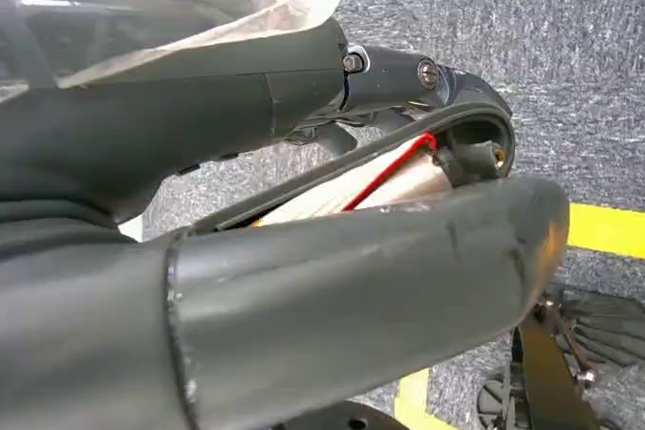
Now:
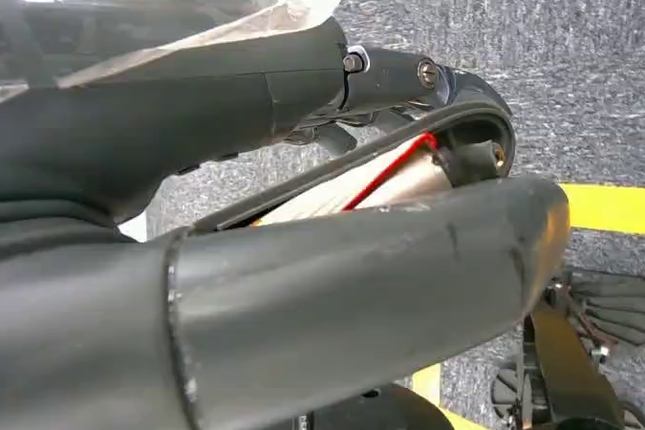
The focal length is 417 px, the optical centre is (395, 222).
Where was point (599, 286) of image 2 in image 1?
[589, 305]
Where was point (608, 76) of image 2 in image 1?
[610, 99]
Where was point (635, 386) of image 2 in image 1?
[619, 405]
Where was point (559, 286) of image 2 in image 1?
[550, 303]
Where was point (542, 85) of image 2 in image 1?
[545, 102]
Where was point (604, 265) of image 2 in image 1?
[595, 285]
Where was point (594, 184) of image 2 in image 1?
[591, 205]
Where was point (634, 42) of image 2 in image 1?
[639, 67]
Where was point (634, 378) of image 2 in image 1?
[618, 398]
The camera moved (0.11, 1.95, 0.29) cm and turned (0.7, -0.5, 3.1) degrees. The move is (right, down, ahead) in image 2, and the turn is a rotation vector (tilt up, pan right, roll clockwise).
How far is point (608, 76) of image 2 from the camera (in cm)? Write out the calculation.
Same point in image 1: (610, 99)
Lens distortion: small
With the camera's turn undone = (610, 99) rotated by (-0.7, 0.5, -3.1) degrees = (607, 92)
Parallax in y = 92 − 76 = 16 px
Pixels from centre = 92 − 222 = -130 px
Depth = (focal length × move down − pixels from centre × move ahead) ÷ parallax = (417 × 1.95 − (-130) × 0.29) ÷ 16 = (813.15 − (-37.7)) ÷ 16 = 850.85 ÷ 16 = 53.2 cm
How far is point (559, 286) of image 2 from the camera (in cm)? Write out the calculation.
Same point in image 1: (550, 303)
Lens distortion: small
With the camera's turn undone = (550, 303) rotated by (-0.7, 0.5, -3.1) degrees = (559, 300)
Parallax in y = 300 − 286 = 14 px
Pixels from centre = 300 − 222 = 78 px
Depth = (focal length × move down − pixels from centre × move ahead) ÷ parallax = (417 × 1.95 − 78 × 0.29) ÷ 14 = (813.15 − 22.62) ÷ 14 = 790.53 ÷ 14 = 56.5 cm
